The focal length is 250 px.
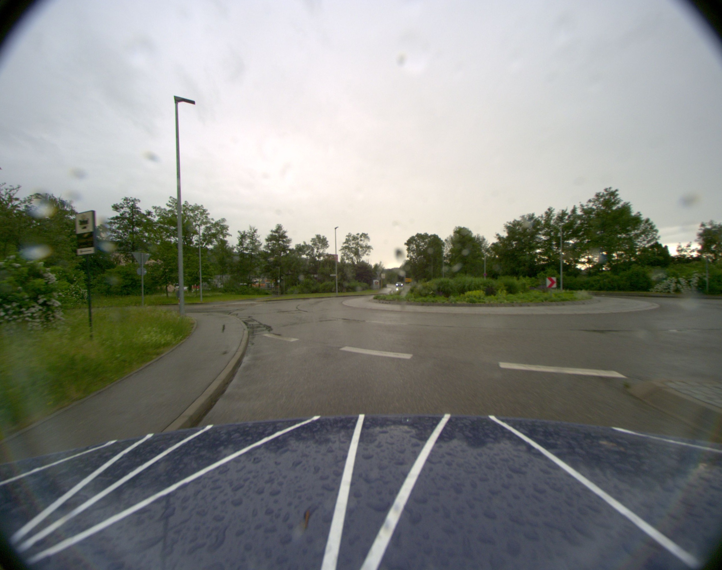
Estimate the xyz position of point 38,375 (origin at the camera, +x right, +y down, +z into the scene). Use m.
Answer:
(-4.34, 1.17, 3.40)

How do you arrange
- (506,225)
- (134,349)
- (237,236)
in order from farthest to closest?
(237,236) > (506,225) > (134,349)

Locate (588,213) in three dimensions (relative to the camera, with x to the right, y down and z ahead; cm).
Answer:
(2718, -889, 3051)

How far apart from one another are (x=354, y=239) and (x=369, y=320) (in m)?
62.4

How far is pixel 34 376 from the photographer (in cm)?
351

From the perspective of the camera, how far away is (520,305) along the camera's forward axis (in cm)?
1204

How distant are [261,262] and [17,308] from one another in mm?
43280

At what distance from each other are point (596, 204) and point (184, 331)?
143 ft

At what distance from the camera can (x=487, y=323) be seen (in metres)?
8.93

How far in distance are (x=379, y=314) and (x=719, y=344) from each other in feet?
31.3

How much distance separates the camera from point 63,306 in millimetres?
7541

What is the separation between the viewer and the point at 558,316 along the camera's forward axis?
386 inches

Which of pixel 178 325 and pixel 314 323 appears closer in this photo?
pixel 178 325

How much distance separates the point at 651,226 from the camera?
114 ft

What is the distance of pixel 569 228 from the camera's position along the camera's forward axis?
31721mm

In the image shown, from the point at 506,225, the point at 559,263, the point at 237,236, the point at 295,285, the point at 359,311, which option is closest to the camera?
the point at 359,311

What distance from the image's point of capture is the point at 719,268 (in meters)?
24.3

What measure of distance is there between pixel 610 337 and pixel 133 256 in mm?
19052

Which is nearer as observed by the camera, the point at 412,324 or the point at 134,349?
the point at 134,349

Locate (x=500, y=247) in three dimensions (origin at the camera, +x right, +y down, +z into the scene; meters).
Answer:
(22.58, -6.56, 41.46)

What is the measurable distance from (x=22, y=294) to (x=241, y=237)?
142 ft

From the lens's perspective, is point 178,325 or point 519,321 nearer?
point 178,325

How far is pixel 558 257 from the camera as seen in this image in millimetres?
31860
